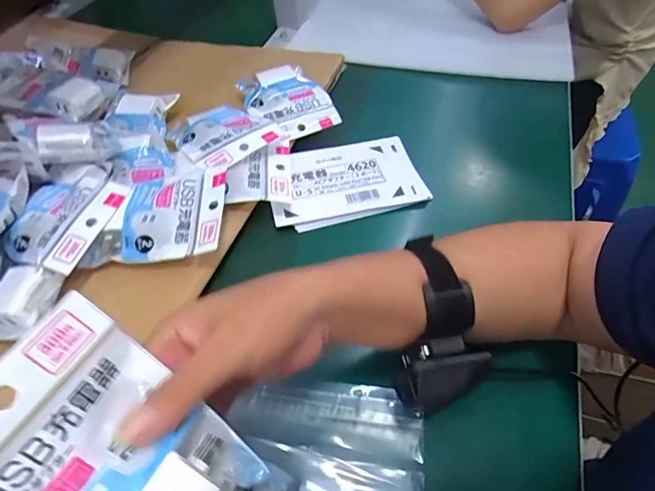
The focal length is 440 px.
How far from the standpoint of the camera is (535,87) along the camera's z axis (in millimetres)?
560

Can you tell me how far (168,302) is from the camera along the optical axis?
399 mm

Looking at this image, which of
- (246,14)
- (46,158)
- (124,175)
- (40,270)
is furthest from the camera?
(246,14)

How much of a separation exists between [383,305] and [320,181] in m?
0.238

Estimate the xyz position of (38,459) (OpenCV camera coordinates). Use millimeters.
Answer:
(-121, 90, 192)

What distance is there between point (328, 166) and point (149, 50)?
397mm

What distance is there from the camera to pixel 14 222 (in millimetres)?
407

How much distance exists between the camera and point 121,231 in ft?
1.304

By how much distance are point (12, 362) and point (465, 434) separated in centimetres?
27.6

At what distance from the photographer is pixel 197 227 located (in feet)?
1.306

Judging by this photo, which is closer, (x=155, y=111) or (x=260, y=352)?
(x=260, y=352)

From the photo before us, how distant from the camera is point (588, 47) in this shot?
0.763 m

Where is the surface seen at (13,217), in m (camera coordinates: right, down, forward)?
(-0.279, -0.025, 0.401)

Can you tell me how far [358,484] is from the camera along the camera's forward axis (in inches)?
11.99

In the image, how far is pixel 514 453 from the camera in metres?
0.305

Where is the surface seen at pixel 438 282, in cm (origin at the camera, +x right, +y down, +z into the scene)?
(7.3, 2.4, 28.9)

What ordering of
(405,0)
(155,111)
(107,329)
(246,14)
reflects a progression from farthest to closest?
1. (246,14)
2. (405,0)
3. (155,111)
4. (107,329)

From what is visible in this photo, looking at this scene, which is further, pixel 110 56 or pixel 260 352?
pixel 110 56

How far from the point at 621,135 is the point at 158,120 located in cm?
83.5

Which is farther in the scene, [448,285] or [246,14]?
[246,14]

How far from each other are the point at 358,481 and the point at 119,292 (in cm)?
25.4

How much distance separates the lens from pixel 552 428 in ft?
1.022

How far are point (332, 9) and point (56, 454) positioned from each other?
75.2 centimetres
